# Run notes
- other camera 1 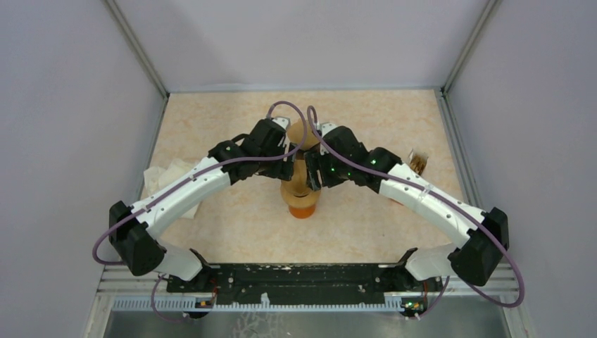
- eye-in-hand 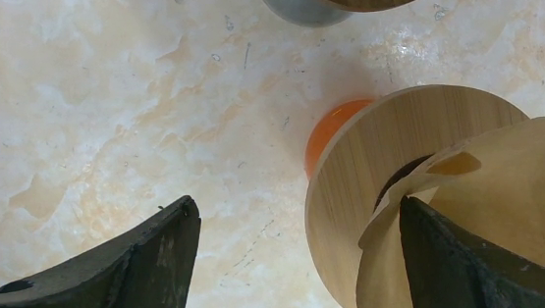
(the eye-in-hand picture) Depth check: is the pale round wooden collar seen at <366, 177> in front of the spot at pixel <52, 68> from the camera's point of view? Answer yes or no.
yes

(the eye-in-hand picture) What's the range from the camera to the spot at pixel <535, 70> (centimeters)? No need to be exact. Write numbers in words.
thirty-two centimetres

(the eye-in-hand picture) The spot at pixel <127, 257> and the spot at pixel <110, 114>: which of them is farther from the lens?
the spot at pixel <110, 114>

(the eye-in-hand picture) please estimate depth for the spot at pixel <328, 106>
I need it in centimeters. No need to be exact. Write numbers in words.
thirty-two centimetres

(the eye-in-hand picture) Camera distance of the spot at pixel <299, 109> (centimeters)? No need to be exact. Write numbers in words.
thirty-two centimetres

